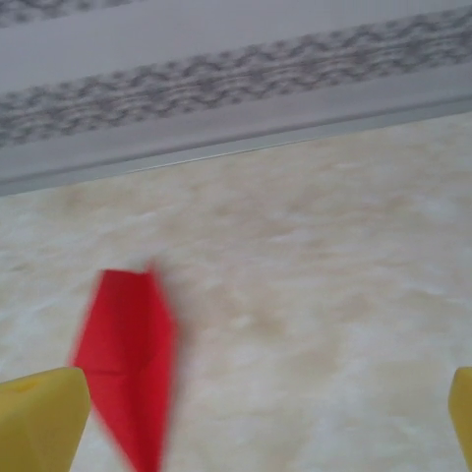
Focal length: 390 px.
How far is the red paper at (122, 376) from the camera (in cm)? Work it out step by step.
Real size ≈ 14.8 cm
Opposite edges: (116, 438), (133, 272)
Size in the image = sqrt((133 - 116)^2 + (438 - 272)^2) = 167 px
Depth = focal length * real size / size in the image = 390 * 14.8 / 167 = 34.6 cm
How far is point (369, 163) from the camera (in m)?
0.441
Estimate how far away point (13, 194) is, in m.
0.461
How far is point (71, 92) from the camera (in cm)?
43.3
